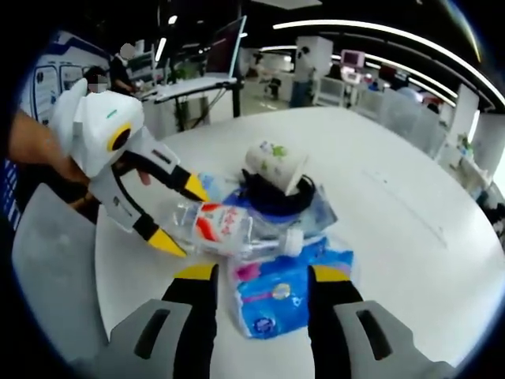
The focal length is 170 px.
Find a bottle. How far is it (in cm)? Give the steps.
Pixel: (215, 228)
Edges: (227, 256), (235, 206)
Apparent span = sqrt((235 - 227)**2 + (256 - 206)**2) = 51 px
Real span ~ 5.3 cm
Depth = focal length * real span / apparent span = 170 * 5.3 / 51 = 17.7 cm
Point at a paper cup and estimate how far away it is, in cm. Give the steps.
Pixel: (278, 162)
Edges: (266, 179), (284, 145)
Apparent span = sqrt((284 - 266)**2 + (179 - 145)**2) = 38 px
Real span ~ 5.5 cm
Depth = focal length * real span / apparent span = 170 * 5.5 / 38 = 24.6 cm
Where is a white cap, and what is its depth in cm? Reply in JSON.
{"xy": [293, 240], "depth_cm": 16.5}
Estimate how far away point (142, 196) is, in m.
0.268
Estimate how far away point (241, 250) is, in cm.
15.8
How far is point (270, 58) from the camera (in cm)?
377.6
